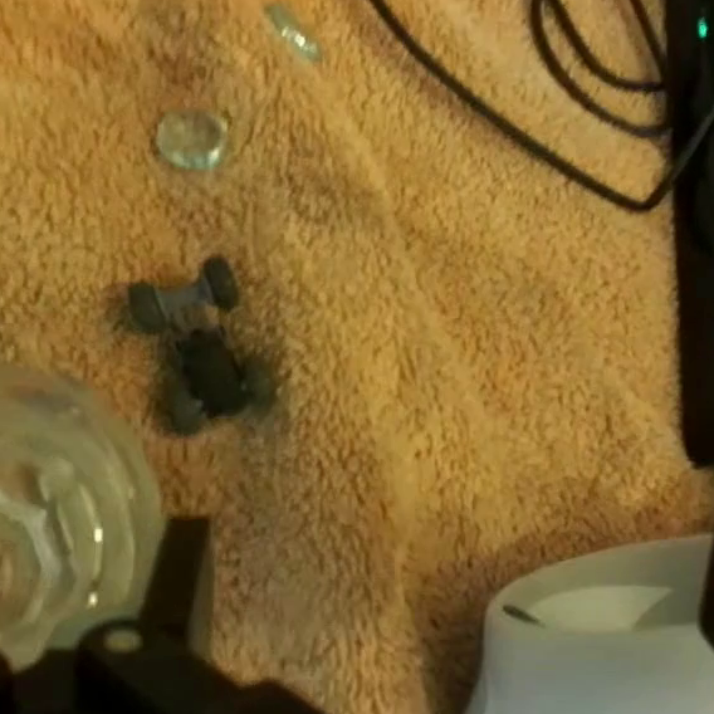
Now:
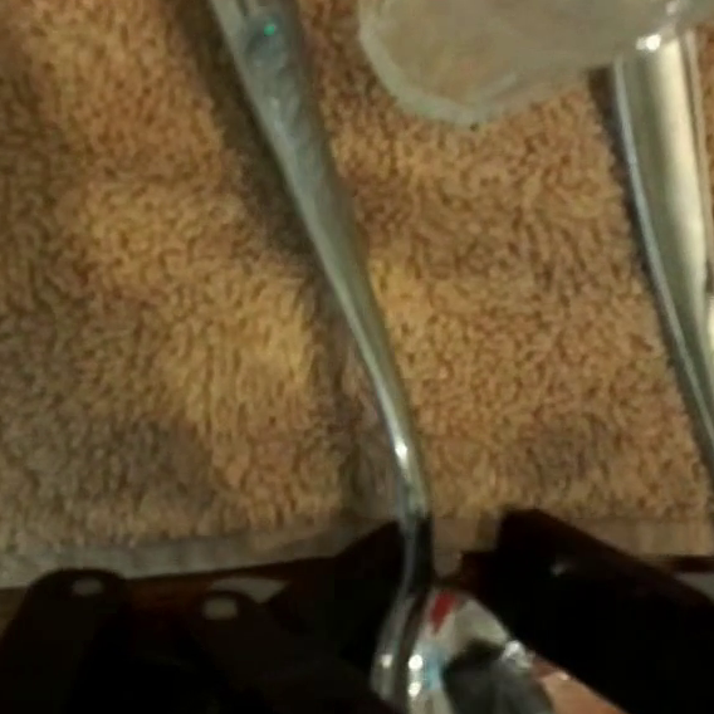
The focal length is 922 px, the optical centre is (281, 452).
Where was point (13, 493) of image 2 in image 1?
out of view
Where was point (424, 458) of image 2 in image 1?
out of view
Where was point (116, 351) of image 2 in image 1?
out of view
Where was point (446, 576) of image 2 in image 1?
out of view
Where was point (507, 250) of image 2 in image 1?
out of view
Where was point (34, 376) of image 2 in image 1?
out of view
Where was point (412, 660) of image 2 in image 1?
out of view
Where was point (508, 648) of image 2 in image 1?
out of view
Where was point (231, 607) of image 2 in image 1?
on the gripper
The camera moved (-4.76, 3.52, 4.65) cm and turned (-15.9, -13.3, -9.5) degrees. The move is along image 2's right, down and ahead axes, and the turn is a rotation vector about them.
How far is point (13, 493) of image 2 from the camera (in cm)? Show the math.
Match in image 1: out of view, so can't triangulate
Depth ≈ 14.0 cm
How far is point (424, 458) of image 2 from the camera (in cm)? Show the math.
Match in image 1: out of view, so can't triangulate
Depth ≈ 15.5 cm
